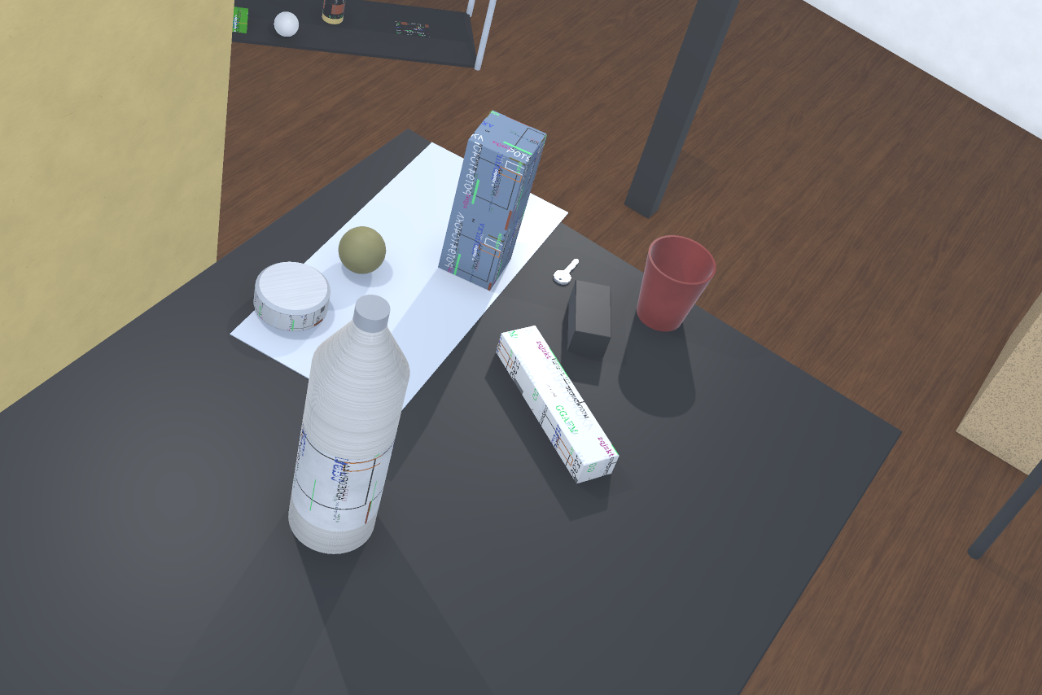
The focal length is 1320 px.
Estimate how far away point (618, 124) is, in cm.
331.4
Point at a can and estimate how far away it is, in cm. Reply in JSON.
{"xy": [291, 296], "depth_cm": 148.7}
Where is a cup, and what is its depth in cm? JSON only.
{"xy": [667, 293], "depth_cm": 157.6}
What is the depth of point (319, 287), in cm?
150.6
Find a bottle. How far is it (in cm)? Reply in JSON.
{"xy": [348, 431], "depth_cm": 117.3}
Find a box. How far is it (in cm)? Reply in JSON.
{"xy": [491, 198], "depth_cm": 151.9}
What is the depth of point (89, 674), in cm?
117.4
